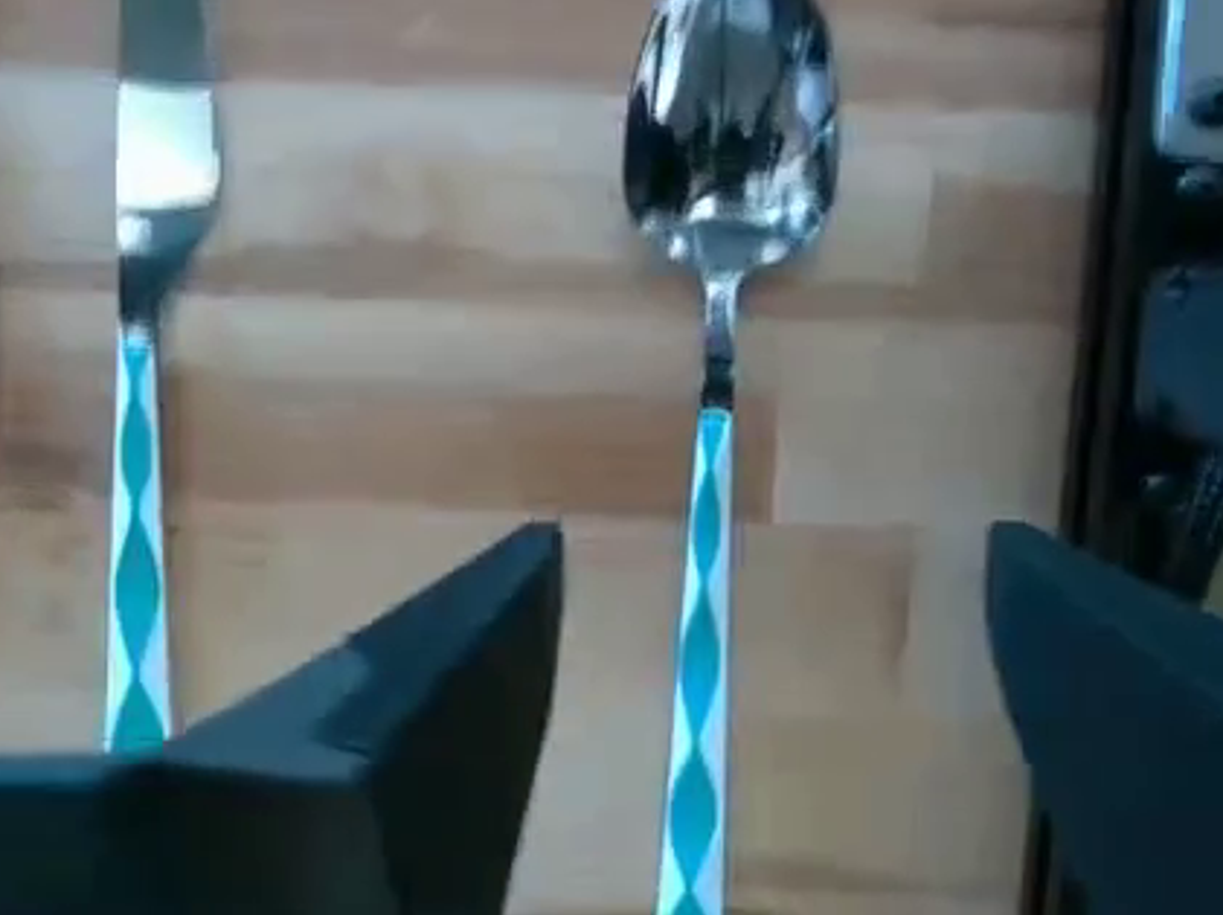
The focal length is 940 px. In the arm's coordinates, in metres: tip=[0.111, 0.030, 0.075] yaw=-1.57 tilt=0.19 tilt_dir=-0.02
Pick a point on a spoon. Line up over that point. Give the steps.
Spoon: at (721, 318)
Where the gripper would land: (746, 421)
Error right in the image ≈ -0.006 m
Error up in the image ≈ 0.022 m
Image right, in the arm's axes = (cos(yaw), sin(yaw)) = (cos(-1.57), sin(-1.57)) = (0.001, -1.000)
Image up, in the arm's axes = (-sin(yaw), cos(yaw)) = (1.000, 0.001)
Move = error right × image right + error up × image up = -0.006 × (0.001, -1.000) + 0.022 × (1.000, 0.001) = (0.022, 0.006) m
Goal = tip + move = (0.111, 0.030) + (0.022, 0.006) = (0.133, 0.036) m
Distance to move = √(0.022² + 0.006²) = 0.023 m
Lined up before moving (within 0.02 m)? 0.023 ≥ 0.02, so no
